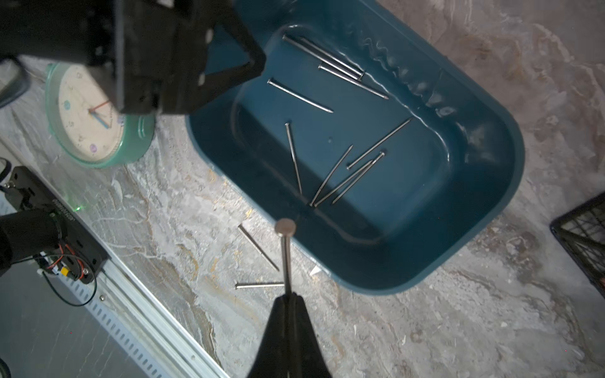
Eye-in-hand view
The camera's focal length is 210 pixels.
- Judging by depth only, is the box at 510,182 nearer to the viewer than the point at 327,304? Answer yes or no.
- yes
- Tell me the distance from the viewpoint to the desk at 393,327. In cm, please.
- 24.6 centimetres
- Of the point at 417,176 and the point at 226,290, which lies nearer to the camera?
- the point at 417,176
